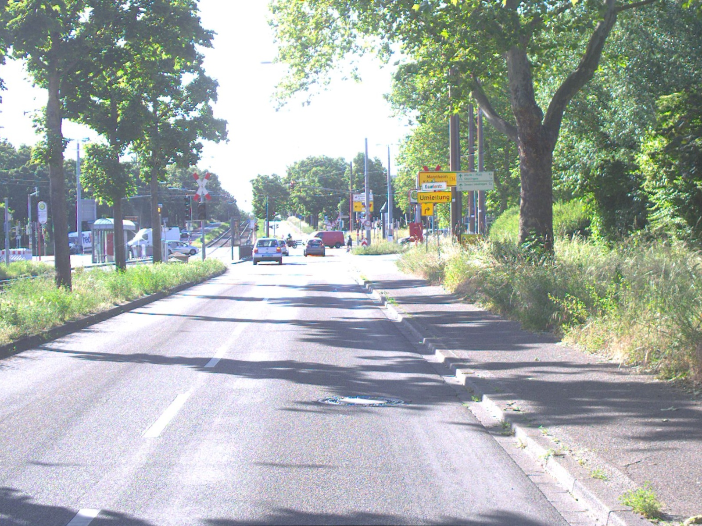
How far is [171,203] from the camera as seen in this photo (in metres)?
52.9

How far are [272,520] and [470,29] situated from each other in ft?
68.1

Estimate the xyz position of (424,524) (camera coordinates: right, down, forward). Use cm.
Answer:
(39, 137, 792)

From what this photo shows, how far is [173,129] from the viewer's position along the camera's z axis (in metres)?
50.6

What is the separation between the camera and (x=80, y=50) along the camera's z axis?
31735 millimetres

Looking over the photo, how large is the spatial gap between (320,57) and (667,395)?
22.3 m

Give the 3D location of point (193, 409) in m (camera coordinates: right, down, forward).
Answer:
(-1.38, 1.27, 13.13)

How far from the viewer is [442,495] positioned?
879 cm

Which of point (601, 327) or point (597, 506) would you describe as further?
point (601, 327)

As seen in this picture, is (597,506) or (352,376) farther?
(352,376)

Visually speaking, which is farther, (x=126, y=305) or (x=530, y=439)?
(x=126, y=305)

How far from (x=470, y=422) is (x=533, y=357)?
5302mm

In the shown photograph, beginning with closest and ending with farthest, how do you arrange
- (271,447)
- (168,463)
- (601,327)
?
(168,463)
(271,447)
(601,327)

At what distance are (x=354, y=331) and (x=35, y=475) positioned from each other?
1409 centimetres

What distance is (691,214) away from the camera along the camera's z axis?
3983 centimetres

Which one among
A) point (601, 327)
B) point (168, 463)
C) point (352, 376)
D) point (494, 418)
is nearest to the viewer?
point (168, 463)

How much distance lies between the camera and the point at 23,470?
31.7 feet

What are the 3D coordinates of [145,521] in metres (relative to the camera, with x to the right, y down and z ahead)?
(-1.09, 1.37, 8.00)

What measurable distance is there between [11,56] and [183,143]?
94.1ft

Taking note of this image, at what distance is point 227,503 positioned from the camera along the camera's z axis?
8.51 m

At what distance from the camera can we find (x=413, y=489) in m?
8.99

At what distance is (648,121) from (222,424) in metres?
33.0

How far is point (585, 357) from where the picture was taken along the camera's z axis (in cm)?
1691
